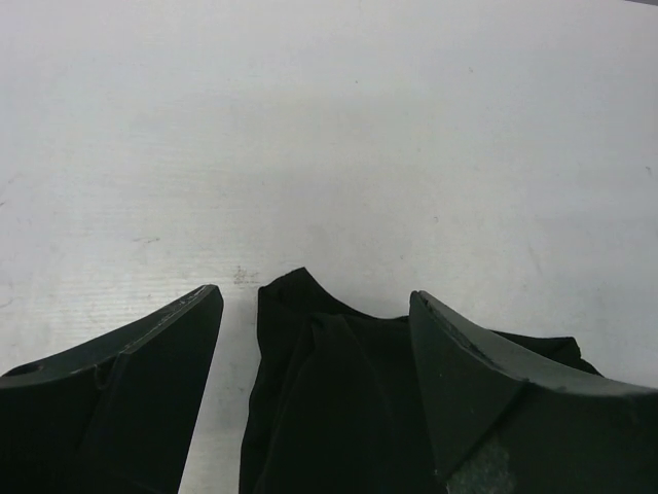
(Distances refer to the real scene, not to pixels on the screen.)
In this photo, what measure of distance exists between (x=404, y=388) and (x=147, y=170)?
0.702 ft

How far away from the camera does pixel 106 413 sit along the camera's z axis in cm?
7.6

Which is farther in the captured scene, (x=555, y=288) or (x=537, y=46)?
(x=537, y=46)

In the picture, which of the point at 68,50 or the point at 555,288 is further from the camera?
the point at 555,288

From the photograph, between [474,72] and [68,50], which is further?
[474,72]

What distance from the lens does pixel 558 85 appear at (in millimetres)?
337

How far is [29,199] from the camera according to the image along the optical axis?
0.236 metres

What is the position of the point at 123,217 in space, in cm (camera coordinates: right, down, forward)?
(-12.4, -2.1, 24.6)

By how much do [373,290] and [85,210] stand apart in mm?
186

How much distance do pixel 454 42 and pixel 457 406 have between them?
0.313 metres

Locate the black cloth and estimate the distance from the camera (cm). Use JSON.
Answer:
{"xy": [329, 401], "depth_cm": 24.8}

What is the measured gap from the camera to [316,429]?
0.243m

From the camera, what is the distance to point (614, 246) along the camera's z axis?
0.322 metres

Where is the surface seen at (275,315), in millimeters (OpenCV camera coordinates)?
(-32, 39, 250)

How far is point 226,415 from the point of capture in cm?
23.9

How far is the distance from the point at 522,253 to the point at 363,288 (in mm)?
129

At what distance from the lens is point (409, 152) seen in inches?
11.62

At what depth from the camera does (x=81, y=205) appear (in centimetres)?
24.2
